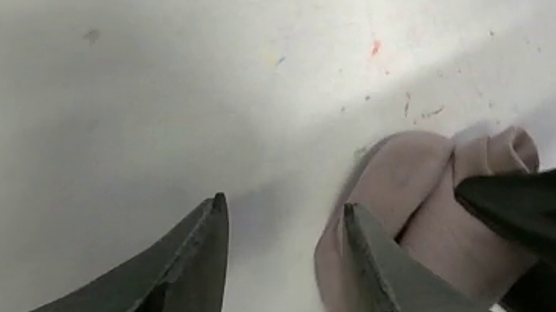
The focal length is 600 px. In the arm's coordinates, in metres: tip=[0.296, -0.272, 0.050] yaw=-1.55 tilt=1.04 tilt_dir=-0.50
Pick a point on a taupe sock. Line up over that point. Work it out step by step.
Taupe sock: at (410, 175)
Spot straight below the gripper: (203, 197)
Offset right in the picture ≈ 0.076 m
Offset up in the picture ≈ 0.003 m
Picture right, in the arm's axes = (cos(yaw), sin(yaw)) = (cos(-1.55), sin(-1.55)) = (0.021, -1.000)
Picture up, in the arm's axes = (-sin(yaw), cos(yaw)) = (1.000, 0.021)
Move = offset right × picture right + offset up × picture up = 0.076 × (0.021, -1.000) + 0.003 × (1.000, 0.021) = (0.005, -0.076) m
Goal = tip + move = (0.296, -0.272) + (0.005, -0.076) = (0.301, -0.348) m
Distance to move = √(0.005² + (-0.076)²) = 0.076 m
Lined up before the move (within 0.02 m)? 0.076 ≥ 0.02, so no
